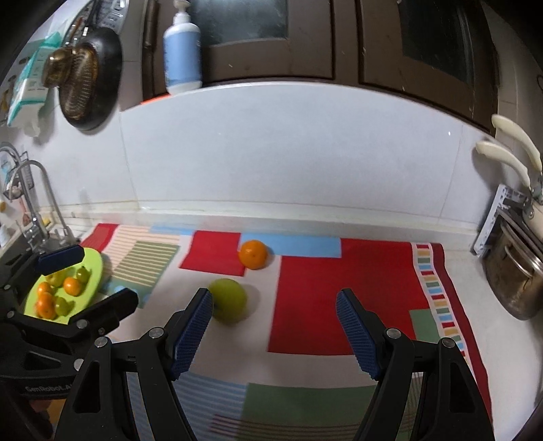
After turning the picture upside down, would the soap bottle at 183,72 end up nearer the bottom edge than the green apple at 229,294? -> Yes.
If this photo were flipped left-to-right, on which side would the soap bottle at 183,72 appear, left or right? -> Right.
